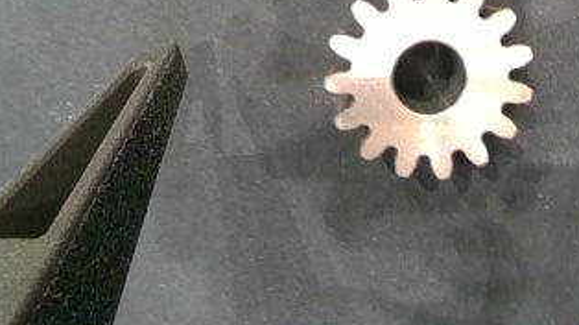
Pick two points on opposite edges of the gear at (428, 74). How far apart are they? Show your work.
True span ≈ 3.5 cm
Edge pixels: (330, 74), (508, 74)
Apparent span = 508 - 330 = 178 px
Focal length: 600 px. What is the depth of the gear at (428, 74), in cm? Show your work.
Distance = focal length · true span / apparent span = 600 · 3.5 / 178 = 11.8 cm
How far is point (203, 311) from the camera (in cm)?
15.6
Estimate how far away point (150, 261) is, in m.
0.153
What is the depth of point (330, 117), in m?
0.147
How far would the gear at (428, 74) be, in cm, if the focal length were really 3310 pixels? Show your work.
Distance = focal length · true span / apparent span = 3310 · 3.5 / 178 = 65.1 cm
